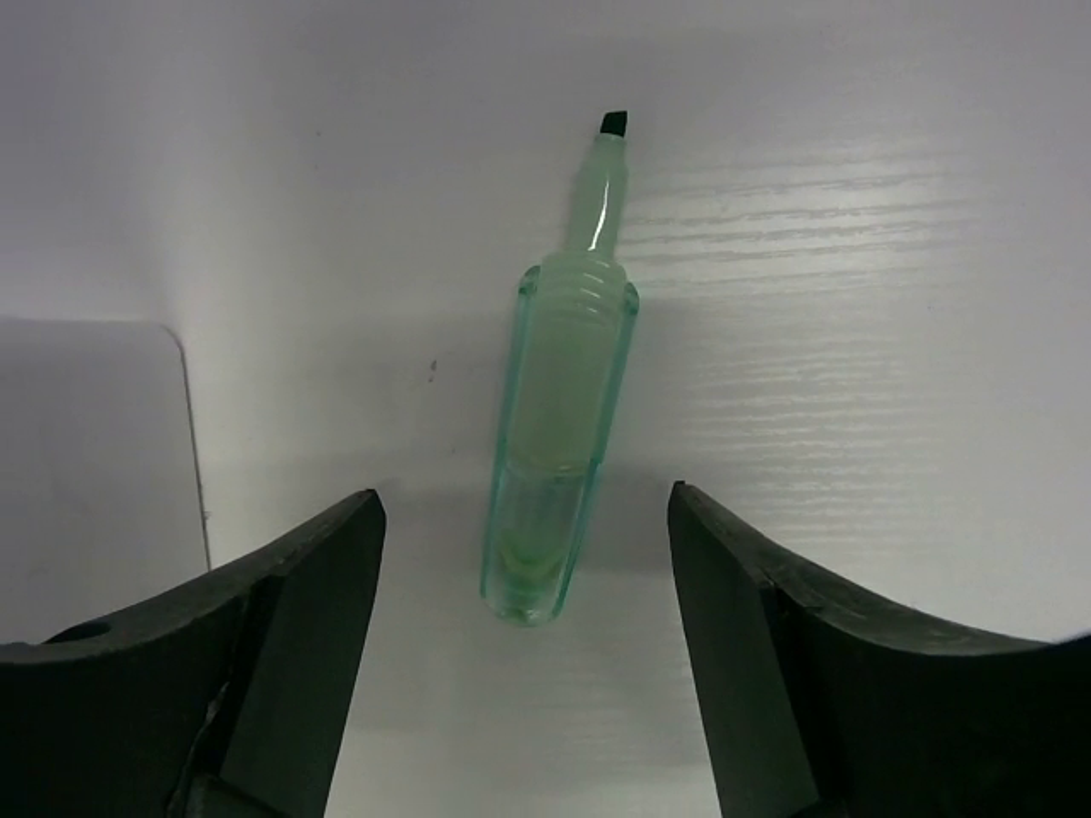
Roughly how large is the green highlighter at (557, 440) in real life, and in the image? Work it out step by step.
Actual size ≈ 12.3 cm
Endpoints: (530, 624), (606, 112)
Apparent size = √((606 − 530)² + (624 − 112)²) = 518 px
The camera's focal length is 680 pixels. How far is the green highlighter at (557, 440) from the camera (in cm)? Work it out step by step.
Depth = focal length × actual size ÷ apparent size = 680 × 12.3 ÷ 518 = 16.1 cm
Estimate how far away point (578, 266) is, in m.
0.155
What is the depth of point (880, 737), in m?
0.057
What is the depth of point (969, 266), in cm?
14.7
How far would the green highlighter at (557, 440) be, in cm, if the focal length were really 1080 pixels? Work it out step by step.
Depth = focal length × actual size ÷ apparent size = 1080 × 12.3 ÷ 518 = 25.6 cm
